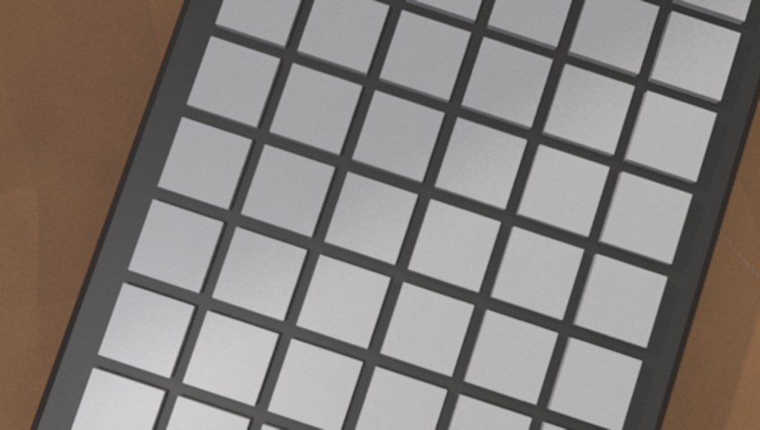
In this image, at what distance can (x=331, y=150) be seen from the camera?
0.235 meters

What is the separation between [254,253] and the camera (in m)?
0.232

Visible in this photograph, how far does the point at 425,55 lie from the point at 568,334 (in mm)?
69

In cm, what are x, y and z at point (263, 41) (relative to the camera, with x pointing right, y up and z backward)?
(-2.6, 3.8, -23.9)

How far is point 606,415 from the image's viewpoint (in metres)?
0.231

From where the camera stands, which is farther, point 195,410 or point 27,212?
point 27,212

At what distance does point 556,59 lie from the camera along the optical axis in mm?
241

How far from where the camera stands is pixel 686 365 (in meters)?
0.249

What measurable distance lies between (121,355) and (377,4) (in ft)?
0.309

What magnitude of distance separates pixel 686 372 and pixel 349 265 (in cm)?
8.3

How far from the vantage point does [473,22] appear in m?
0.241

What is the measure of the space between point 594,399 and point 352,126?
7.9 centimetres

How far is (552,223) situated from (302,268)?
55 mm

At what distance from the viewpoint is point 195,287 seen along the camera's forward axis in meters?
0.231

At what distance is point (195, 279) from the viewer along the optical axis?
23.1cm

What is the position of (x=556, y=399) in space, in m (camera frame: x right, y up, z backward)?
(0.038, -0.039, -0.231)

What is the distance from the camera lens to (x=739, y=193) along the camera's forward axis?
0.831 ft

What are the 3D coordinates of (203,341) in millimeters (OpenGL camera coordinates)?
(-38, -27, -230)

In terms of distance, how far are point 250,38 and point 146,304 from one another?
0.063 meters
